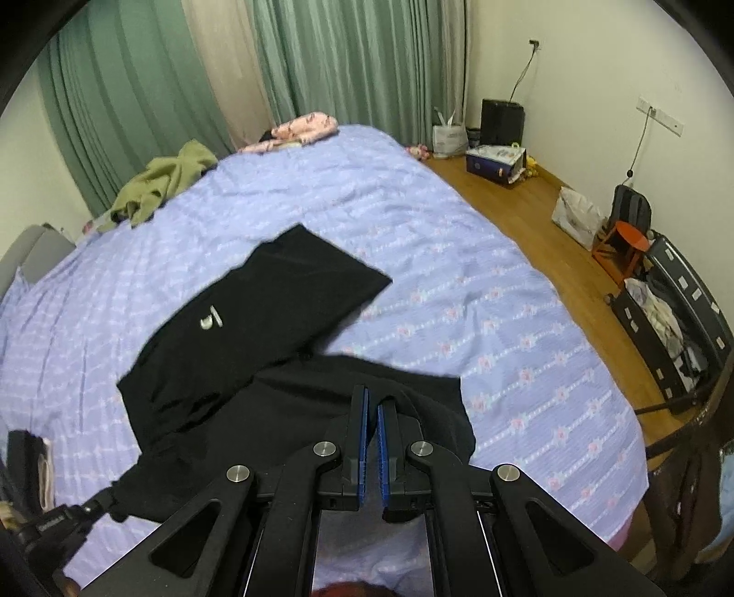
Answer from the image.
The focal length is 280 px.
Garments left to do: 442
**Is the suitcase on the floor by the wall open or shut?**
The suitcase is open.

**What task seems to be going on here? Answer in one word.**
Folding

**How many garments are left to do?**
442 garments

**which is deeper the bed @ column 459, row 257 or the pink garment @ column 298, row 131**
pink garment

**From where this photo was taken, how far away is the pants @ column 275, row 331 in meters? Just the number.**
0.408

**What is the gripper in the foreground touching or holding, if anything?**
Black fabric, it seems

